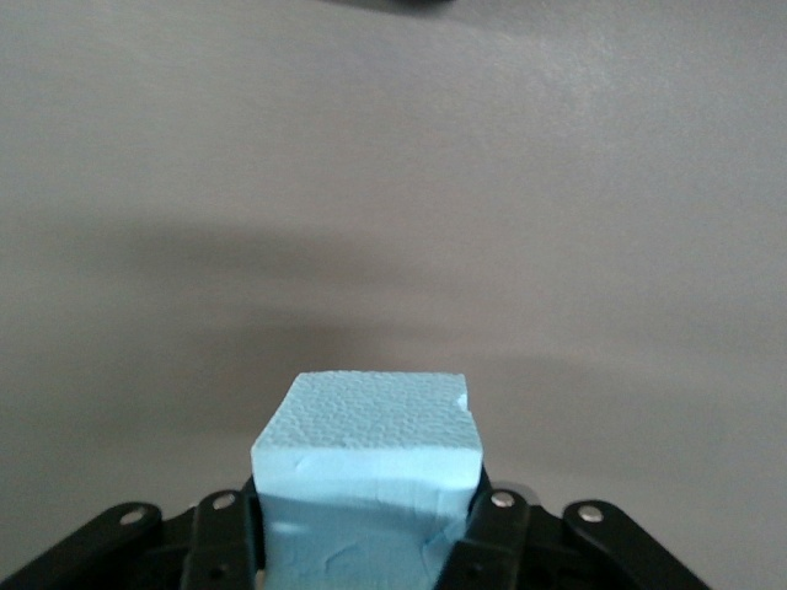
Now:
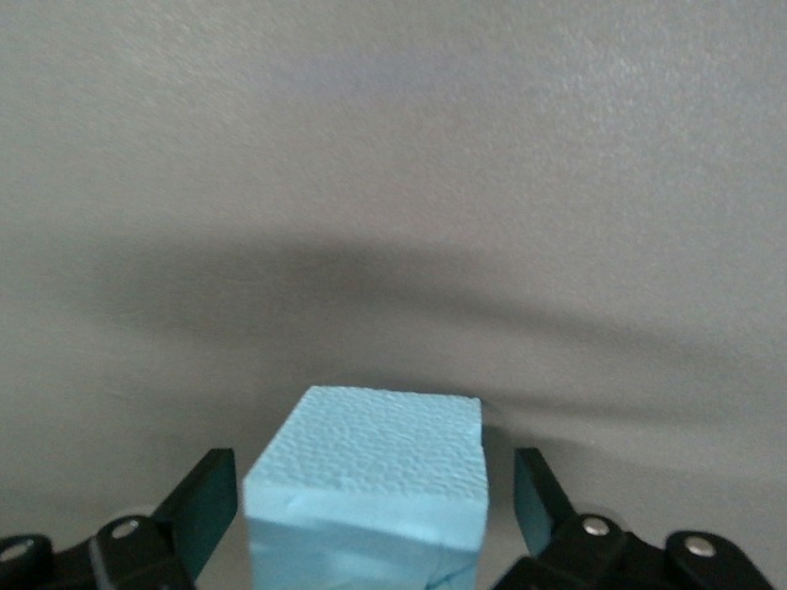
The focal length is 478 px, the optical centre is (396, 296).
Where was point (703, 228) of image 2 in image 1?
[494, 194]
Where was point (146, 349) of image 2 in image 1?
[161, 278]
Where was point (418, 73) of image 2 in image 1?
[328, 104]
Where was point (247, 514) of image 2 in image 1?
moved
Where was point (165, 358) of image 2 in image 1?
[173, 283]
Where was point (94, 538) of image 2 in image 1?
on the gripper
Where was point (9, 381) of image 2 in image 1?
[63, 305]
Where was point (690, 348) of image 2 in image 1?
[492, 264]
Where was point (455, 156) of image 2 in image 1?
[352, 154]
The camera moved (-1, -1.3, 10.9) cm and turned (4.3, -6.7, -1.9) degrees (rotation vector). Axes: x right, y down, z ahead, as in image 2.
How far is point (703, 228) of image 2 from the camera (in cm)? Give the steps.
In image 1: (494, 194)
Lens distortion: small
With the camera's turn undone = (494, 194) rotated by (-4.3, 6.7, 1.9) degrees = (555, 233)
Disparity in x = 555 − 703 = -148 px
Pixels from centre = 555 − 396 = 159 px
Depth = (focal length × move right − pixels from centre × move ahead) / disparity = (478 × (-1) − 159 × 10.9) / (-148) = (-478 − 1733.1) / (-148) = -2211.1 / (-148) = 14.9 cm
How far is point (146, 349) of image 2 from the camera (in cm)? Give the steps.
In image 1: (161, 278)
Lens distortion: small
With the camera's turn undone = (161, 278) rotated by (-4.3, 6.7, 1.9) degrees = (227, 307)
Disparity in x = 227 − 146 = 81 px
Pixels from centre = 227 − 396 = -169 px
Depth = (focal length × move right − pixels from centre × move ahead) / disparity = (478 × (-1) − (-169) × 10.9) / 81 = (-478 − (-1842.1)) / 81 = 1364.1 / 81 = 16.8 cm
